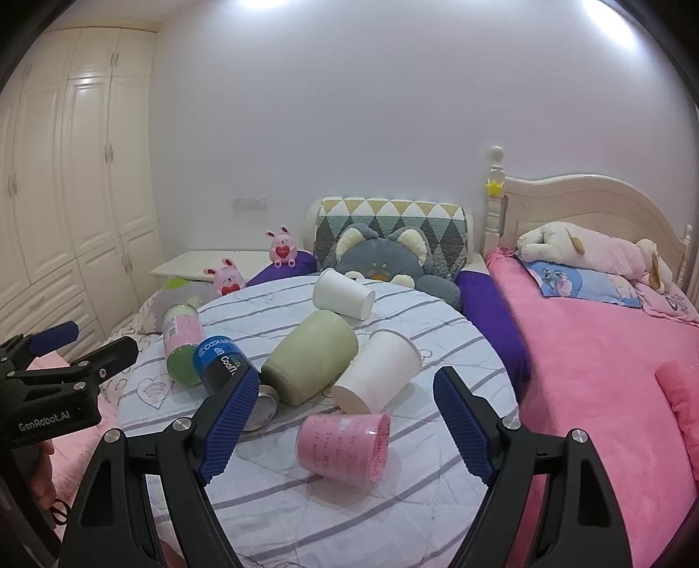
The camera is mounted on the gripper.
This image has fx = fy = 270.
The distance between the lens and the spot at pixel (238, 103) is 1.124m.
The distance from the camera to the spot at pixel (485, 118) is 0.884m.
For the spot at pixel (224, 236) versus the spot at pixel (283, 112), the deeper object is the spot at pixel (224, 236).
Behind the spot at pixel (453, 504), at a greater camera distance, sits the spot at pixel (478, 93), by 0.663m.
From the lens, the spot at pixel (333, 81) is about 0.974m away.
From the spot at pixel (238, 103) to the spot at pixel (224, 236) it is 0.838m.
As the crow flies, the spot at pixel (333, 81) to the spot at pixel (478, 93) is 0.680m.
